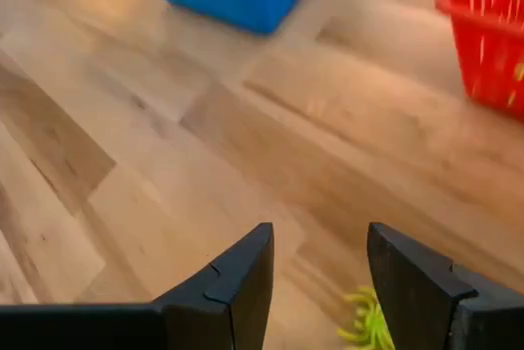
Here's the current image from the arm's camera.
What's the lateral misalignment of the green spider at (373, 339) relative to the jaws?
right 0.8 inches
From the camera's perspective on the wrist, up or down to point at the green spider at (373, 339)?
down
